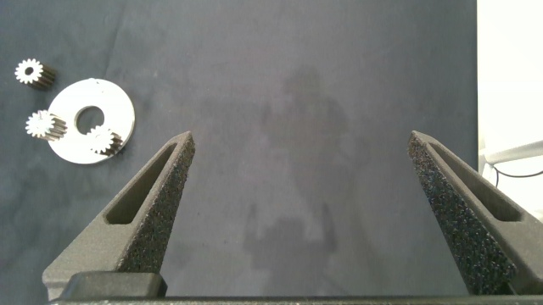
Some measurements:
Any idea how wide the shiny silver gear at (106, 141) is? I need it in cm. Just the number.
5
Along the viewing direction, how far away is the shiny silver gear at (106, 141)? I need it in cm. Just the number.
41
